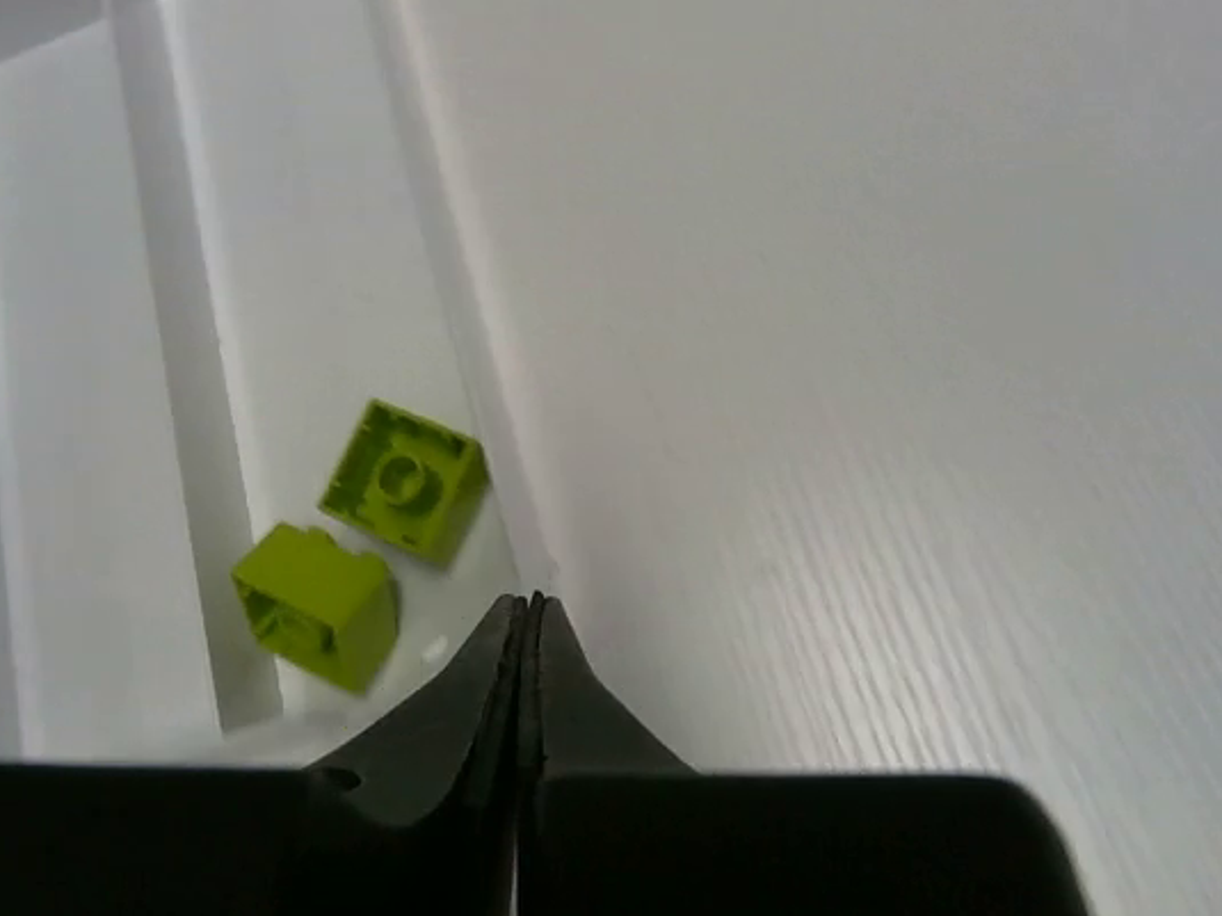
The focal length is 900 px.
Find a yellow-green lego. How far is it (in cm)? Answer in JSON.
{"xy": [320, 604], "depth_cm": 20.1}
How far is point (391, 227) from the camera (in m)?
0.263
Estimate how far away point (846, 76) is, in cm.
24.8
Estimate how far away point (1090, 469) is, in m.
0.212
